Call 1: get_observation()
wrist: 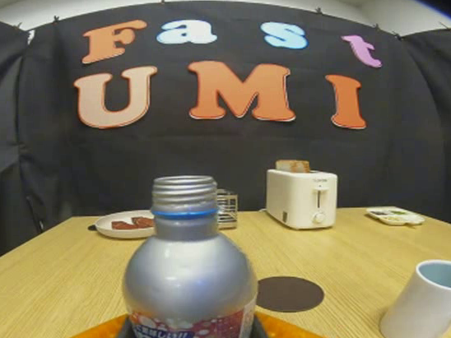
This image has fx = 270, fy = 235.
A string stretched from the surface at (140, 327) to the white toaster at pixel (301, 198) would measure fifty centimetres.
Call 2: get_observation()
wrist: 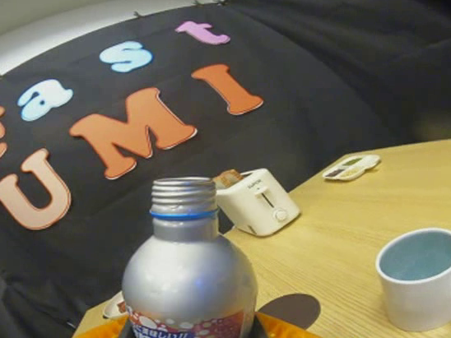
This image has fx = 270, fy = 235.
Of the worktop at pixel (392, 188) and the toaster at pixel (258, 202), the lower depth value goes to the worktop.
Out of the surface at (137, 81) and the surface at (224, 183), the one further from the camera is the surface at (137, 81).
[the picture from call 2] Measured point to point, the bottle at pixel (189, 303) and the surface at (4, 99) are ninety-three centimetres apart.
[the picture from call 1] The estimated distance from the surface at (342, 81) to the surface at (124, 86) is sixty-seven centimetres.
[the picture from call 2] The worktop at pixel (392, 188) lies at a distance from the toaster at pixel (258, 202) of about twenty-five centimetres.
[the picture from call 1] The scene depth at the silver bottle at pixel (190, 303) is nine centimetres.
